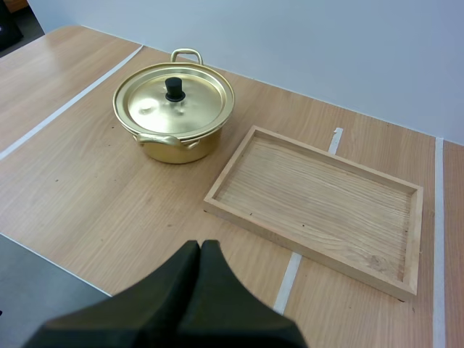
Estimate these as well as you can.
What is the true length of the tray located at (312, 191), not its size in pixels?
It's 26.0 centimetres long.
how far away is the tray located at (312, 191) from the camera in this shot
The camera is 39.3 centimetres from the tray located at (312, 191).
